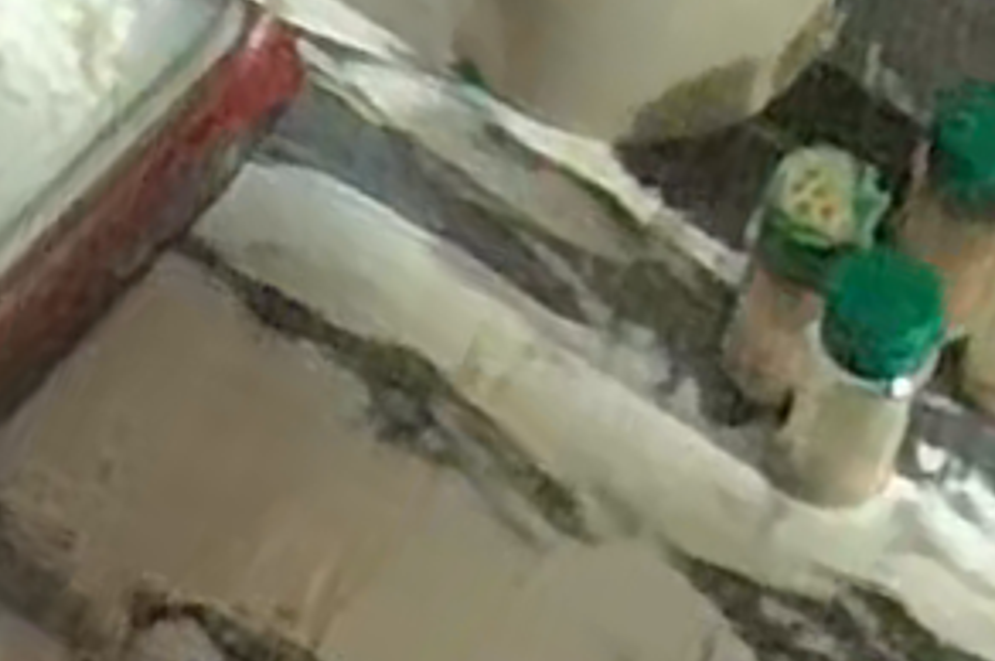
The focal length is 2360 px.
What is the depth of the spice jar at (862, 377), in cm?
72.0
